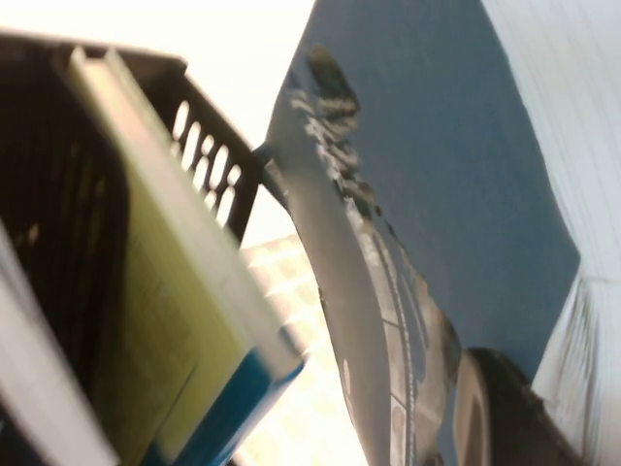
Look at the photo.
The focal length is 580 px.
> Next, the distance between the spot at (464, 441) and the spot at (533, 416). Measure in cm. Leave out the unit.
2.7
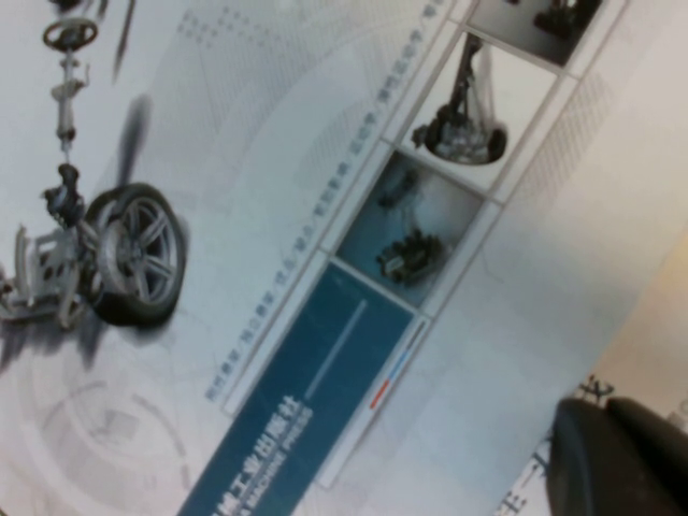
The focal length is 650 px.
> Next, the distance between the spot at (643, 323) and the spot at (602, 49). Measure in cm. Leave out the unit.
5.0
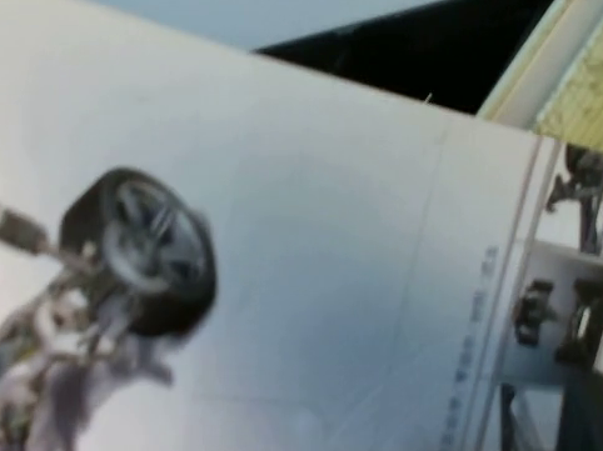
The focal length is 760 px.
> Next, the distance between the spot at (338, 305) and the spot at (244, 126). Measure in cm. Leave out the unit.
2.9
